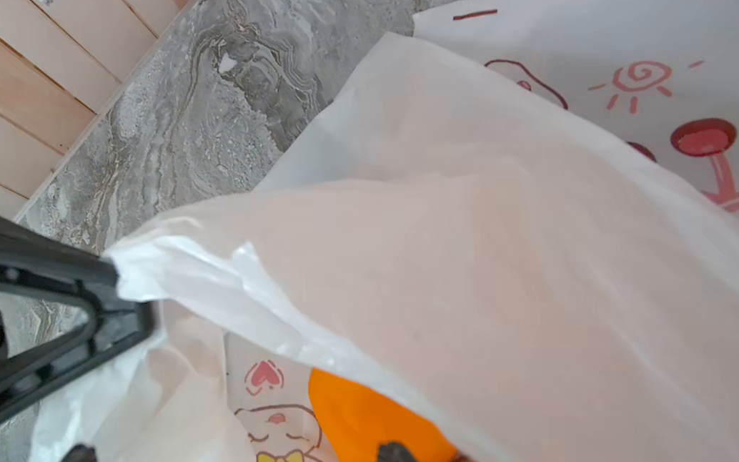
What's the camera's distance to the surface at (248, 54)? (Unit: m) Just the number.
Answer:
0.413
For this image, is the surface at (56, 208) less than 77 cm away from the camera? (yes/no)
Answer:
yes
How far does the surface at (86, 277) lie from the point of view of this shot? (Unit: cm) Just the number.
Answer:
9.6
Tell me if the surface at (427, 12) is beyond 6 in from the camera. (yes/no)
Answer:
yes
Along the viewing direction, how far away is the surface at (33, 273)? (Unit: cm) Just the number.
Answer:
9.8
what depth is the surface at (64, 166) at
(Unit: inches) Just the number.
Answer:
17.6
